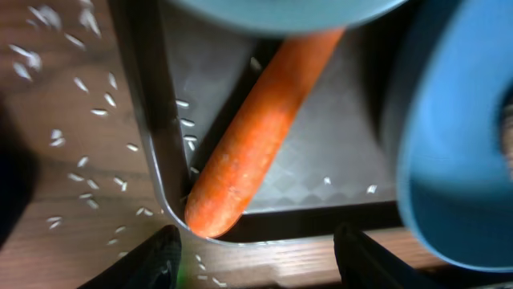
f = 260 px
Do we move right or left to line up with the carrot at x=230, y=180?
Left
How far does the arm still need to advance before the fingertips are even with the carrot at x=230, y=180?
1.2 in
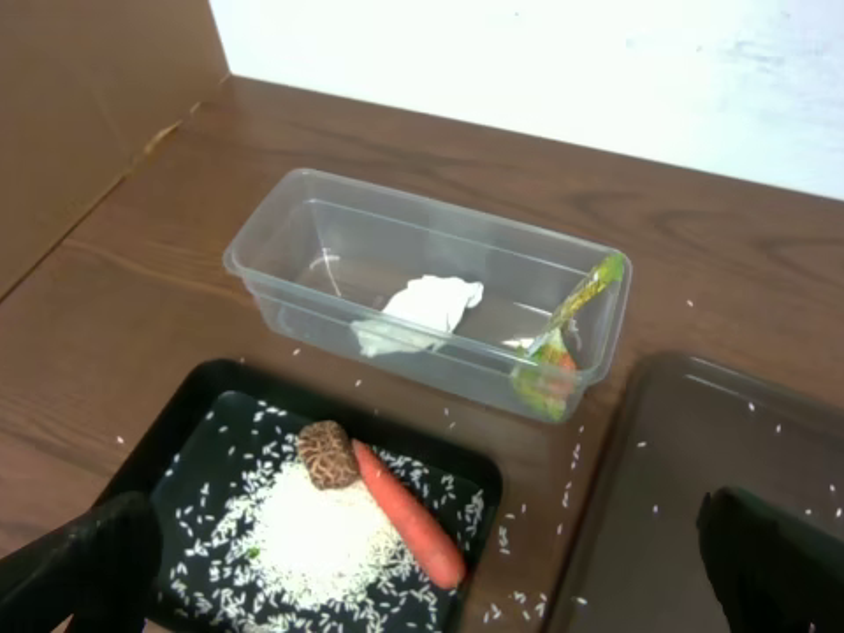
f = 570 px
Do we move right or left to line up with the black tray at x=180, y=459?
Left
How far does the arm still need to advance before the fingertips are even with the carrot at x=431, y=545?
8.5 in
